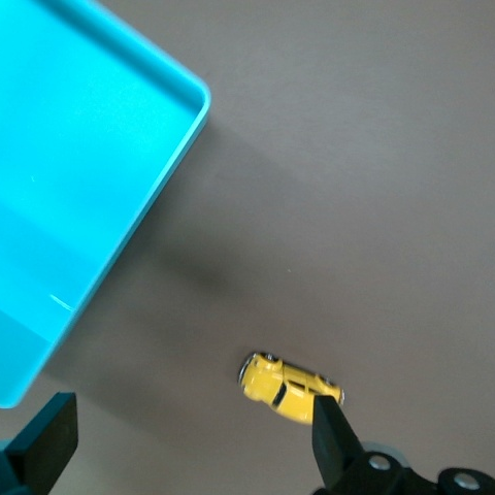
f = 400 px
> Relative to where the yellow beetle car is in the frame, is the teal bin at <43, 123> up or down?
Up.
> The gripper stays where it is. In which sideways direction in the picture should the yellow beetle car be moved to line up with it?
Left.
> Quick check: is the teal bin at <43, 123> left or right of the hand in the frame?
Left.
